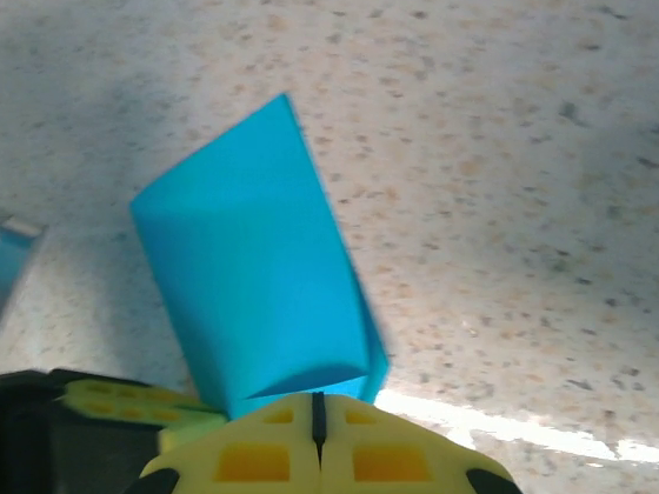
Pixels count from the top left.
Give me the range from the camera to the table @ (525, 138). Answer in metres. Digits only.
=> 0.118
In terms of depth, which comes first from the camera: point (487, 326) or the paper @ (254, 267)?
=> point (487, 326)
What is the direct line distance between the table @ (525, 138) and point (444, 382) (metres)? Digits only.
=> 0.073
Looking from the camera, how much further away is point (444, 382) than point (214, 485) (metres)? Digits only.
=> 0.079
